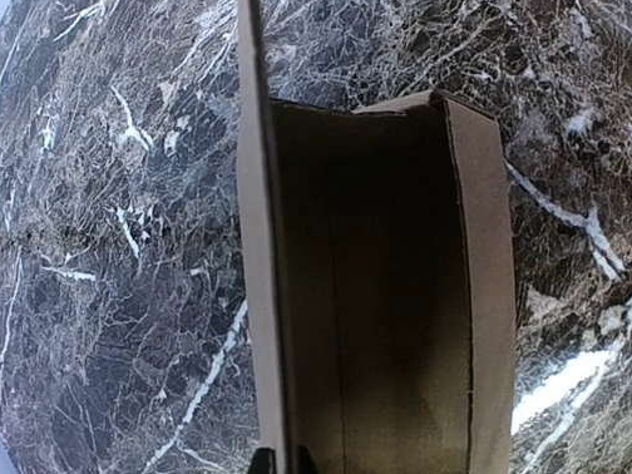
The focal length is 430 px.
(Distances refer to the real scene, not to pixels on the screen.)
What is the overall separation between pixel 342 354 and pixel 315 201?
72mm

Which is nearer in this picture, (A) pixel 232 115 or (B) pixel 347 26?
(B) pixel 347 26

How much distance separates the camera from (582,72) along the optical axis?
6.12 inches

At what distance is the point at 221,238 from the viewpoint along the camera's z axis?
238mm

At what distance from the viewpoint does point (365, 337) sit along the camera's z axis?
0.625 ft

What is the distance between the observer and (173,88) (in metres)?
0.252

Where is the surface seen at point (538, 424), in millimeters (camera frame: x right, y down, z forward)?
(104, 85, 168)

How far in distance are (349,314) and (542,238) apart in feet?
0.304

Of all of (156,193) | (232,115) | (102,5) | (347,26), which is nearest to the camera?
(347,26)

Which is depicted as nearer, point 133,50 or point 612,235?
point 612,235

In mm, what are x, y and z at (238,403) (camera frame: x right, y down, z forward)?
(-44, 98, 238)

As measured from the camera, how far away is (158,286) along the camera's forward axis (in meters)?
0.262

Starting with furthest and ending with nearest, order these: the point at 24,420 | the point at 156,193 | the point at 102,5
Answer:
the point at 24,420 → the point at 102,5 → the point at 156,193

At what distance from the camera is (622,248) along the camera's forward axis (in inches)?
5.99

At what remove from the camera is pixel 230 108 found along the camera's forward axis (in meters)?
0.232

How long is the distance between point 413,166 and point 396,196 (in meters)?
0.015

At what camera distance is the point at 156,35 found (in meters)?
0.258

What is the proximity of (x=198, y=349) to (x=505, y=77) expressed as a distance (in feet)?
0.733

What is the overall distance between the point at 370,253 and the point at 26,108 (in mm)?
363

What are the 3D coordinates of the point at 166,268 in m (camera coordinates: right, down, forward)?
(-0.094, 0.020, 0.258)

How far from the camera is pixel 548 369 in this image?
0.167 metres

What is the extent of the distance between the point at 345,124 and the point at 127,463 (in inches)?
12.13

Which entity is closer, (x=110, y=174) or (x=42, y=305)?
(x=110, y=174)
